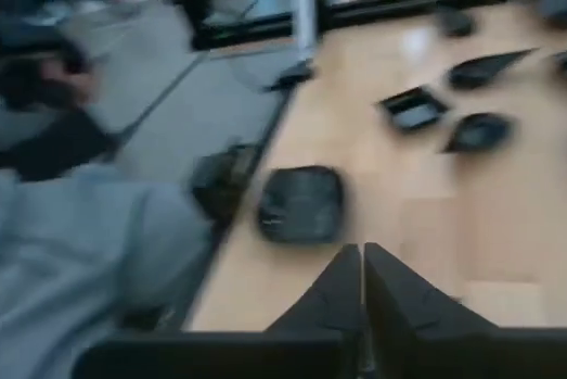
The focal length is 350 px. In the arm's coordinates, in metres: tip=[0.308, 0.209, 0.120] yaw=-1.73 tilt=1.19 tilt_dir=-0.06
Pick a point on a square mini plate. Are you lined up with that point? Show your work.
Square mini plate: pixel (412, 109)
Where the gripper would land if it went straight down: below the picture
Offset right in the picture ≈ 0.053 m
Offset up in the picture ≈ 0.278 m
Picture right, in the arm's axes = (cos(yaw), sin(yaw)) = (cos(-1.73), sin(-1.73)) = (-0.159, -0.987)
Picture up, in the arm's axes = (-sin(yaw), cos(yaw)) = (0.987, -0.159)
Move = offset right × picture right + offset up × picture up = 0.053 × (-0.159, -0.987) + 0.278 × (0.987, -0.159) = (0.266, -0.097) m
New position = tip + move = (0.308, 0.209) + (0.266, -0.097) = (0.574, 0.112) m
Length of the move = √(0.266² + (-0.097)²) = 0.283 m
Lined up (within 0.02 m)? 0.283 ≥ 0.02, so no
